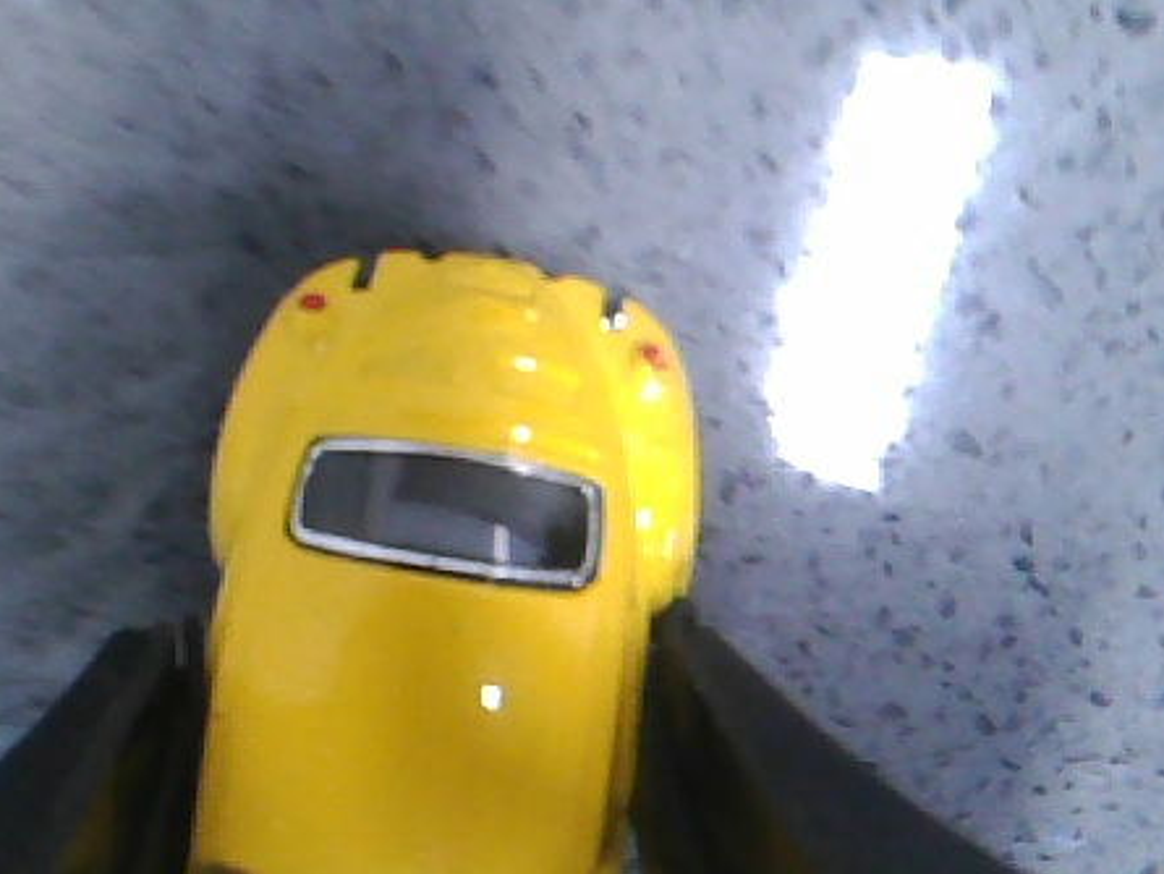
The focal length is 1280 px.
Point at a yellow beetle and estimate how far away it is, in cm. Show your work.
Pixel: (459, 488)
Edge pixels: (211, 665), (634, 722)
Apparent size = √((634 − 211)² + (722 − 665)²) = 427 px
Real size ≈ 3.6 cm
Depth = focal length × real size ÷ apparent size = 1280 × 3.6 ÷ 427 = 10.8 cm
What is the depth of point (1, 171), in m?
0.151
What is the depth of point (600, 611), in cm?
10.7
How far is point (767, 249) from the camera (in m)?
0.143
